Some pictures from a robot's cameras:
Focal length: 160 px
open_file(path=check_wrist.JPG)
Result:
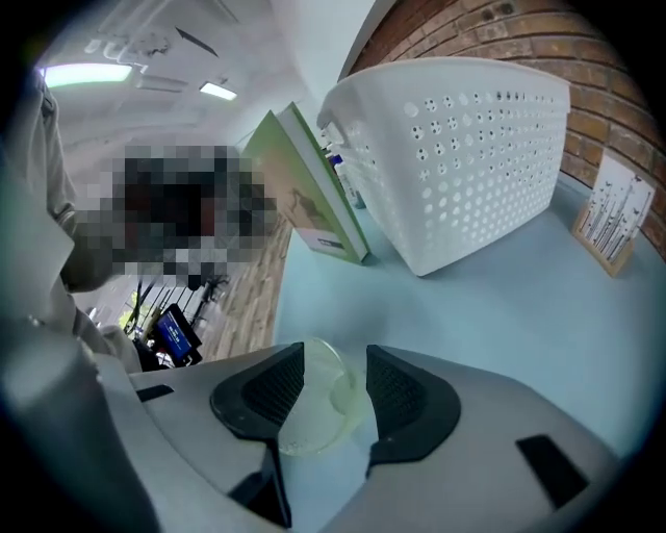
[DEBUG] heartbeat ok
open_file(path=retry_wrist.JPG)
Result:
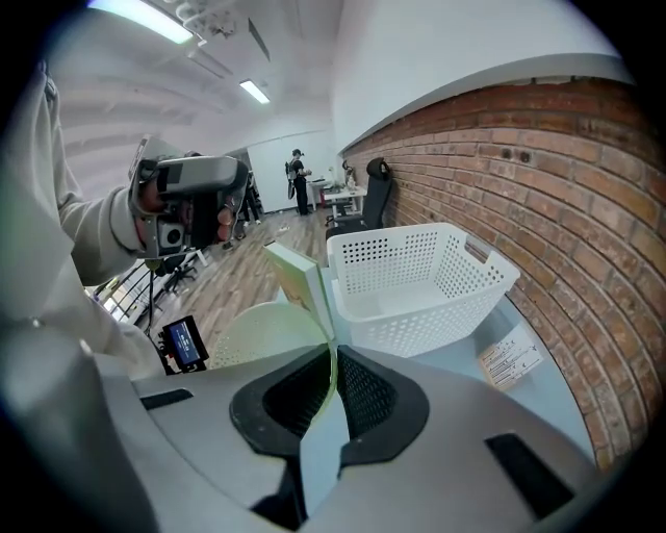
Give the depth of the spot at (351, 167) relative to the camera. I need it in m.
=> 2.754 meters
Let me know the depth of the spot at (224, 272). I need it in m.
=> 2.247 meters
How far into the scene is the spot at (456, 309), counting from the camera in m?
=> 0.202 meters
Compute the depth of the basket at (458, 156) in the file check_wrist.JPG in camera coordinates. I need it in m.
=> 0.085 meters
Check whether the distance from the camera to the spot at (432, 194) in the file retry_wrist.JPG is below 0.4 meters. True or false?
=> False
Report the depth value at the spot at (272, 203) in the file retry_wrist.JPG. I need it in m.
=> 4.296 meters
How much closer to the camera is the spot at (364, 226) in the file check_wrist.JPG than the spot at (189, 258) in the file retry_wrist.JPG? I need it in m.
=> 2.248 meters
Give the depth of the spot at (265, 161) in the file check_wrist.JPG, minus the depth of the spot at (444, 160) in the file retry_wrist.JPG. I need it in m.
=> -0.396 meters
